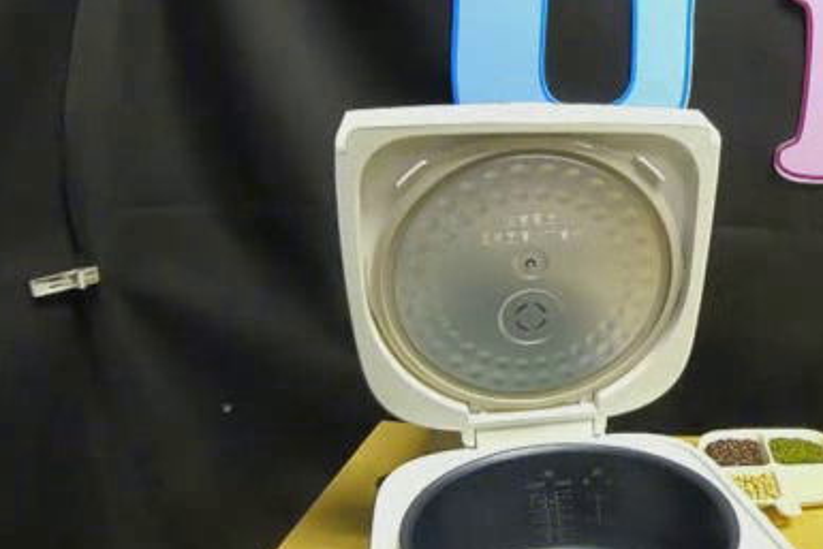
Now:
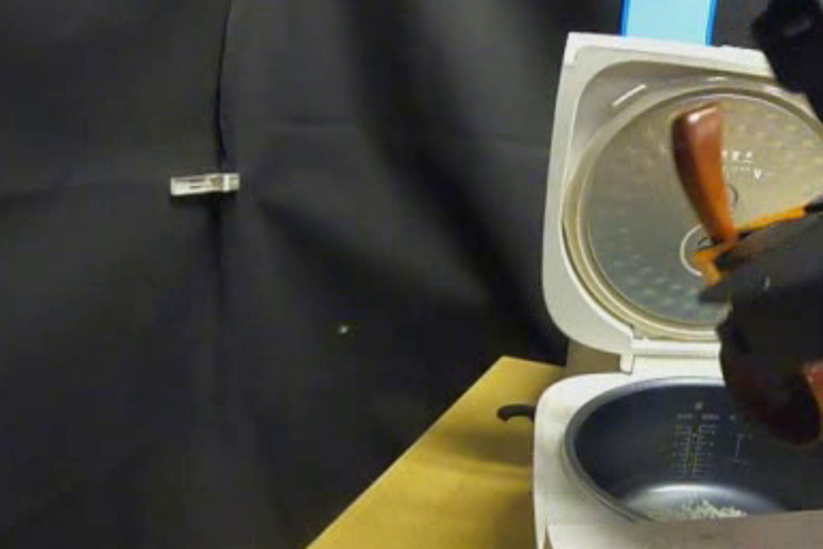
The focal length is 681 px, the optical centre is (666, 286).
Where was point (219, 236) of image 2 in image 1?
[88, 332]
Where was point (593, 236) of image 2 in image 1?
[404, 318]
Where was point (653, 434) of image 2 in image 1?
[504, 507]
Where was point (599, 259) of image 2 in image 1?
[416, 340]
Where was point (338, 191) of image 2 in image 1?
[195, 269]
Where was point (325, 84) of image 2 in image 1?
[168, 161]
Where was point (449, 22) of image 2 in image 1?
[278, 85]
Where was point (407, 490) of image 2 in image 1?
out of view
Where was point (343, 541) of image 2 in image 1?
out of view
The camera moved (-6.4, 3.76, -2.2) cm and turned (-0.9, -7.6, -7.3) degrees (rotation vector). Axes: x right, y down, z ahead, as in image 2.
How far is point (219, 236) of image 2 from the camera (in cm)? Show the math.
Match in image 1: (88, 332)
Lens distortion: too large to triangulate
Depth by eye ≈ 79.9 cm
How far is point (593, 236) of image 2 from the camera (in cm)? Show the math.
Match in image 1: (404, 318)
Lens distortion: too large to triangulate
Depth by eye ≈ 46.2 cm
